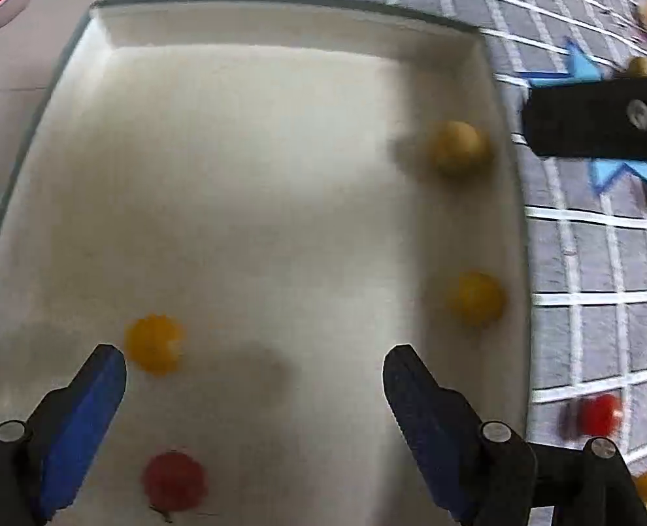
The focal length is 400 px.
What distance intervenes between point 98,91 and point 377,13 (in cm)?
15.3

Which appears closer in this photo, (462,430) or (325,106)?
(462,430)

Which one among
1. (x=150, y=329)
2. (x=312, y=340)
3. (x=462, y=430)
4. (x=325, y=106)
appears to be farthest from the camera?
(x=325, y=106)

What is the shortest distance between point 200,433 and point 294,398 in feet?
0.124

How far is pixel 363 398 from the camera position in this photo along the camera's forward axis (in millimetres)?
148

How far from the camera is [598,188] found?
190 millimetres

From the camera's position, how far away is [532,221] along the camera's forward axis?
7.02 inches

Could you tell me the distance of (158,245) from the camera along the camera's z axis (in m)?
0.156

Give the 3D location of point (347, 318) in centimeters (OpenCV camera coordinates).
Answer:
(0.9, 2.1, 15.5)

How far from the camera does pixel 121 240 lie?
15.5 cm

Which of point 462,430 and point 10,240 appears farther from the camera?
point 10,240

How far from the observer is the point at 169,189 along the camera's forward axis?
164 millimetres

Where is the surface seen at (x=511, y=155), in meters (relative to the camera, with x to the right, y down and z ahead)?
(0.080, -0.043, 0.151)

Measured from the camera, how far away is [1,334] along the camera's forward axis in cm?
12.6

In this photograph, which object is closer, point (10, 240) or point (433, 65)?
point (10, 240)

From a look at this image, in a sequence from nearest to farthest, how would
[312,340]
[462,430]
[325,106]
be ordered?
[462,430] < [312,340] < [325,106]

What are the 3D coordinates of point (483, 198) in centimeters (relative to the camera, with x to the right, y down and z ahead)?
(7.4, -2.8, 17.2)

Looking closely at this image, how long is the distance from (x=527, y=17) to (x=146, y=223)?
29.0 centimetres

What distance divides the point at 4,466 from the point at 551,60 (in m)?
0.324

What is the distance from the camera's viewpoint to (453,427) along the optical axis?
7.9cm

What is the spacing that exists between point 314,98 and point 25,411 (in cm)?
19.8

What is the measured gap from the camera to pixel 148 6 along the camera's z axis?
16.3 centimetres

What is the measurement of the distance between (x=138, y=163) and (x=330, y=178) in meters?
0.088
